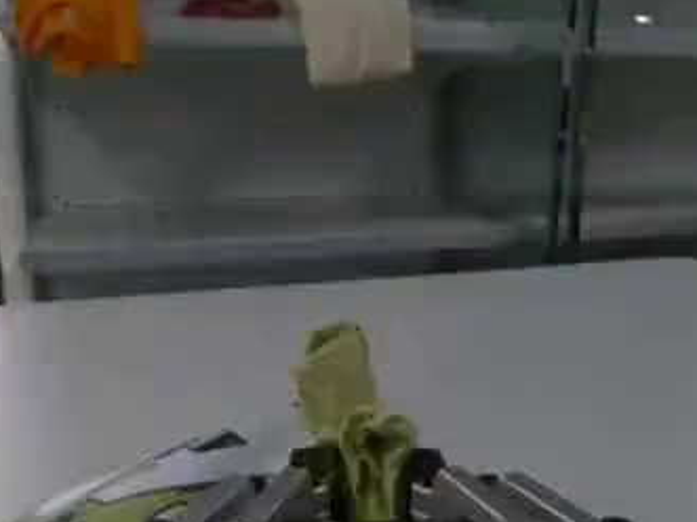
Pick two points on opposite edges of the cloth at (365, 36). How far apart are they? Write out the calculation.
True size ≈ 19.0 cm
Edge pixels: (304, 36), (411, 36)
Size in pixels = 411 - 304 = 107 px
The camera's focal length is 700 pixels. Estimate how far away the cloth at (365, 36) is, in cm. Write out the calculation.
Distance from the camera = focal length * true size / size in pixels = 700 * 19.0 / 107 = 124.3 cm
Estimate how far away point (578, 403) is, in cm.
41.7
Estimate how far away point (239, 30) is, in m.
1.133
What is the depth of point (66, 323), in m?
0.565
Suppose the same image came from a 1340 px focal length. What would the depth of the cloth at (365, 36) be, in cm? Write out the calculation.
Distance from the camera = focal length * true size / size in pixels = 1340 * 19.0 / 107 = 237.9 cm
